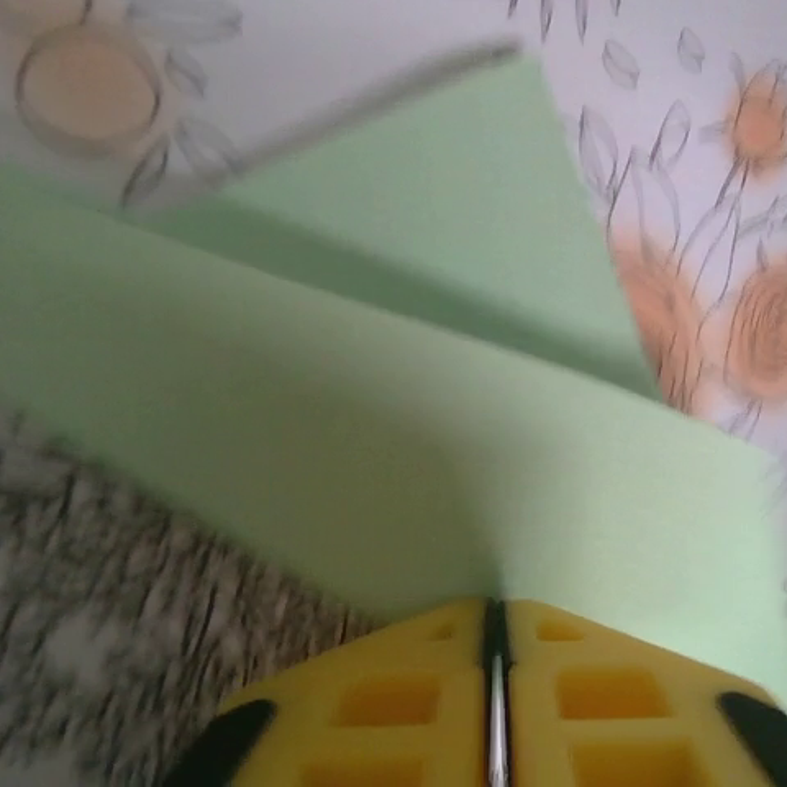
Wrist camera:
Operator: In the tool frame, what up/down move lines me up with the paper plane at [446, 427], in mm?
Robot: 30mm up
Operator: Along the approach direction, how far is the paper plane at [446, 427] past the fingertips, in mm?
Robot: 7mm
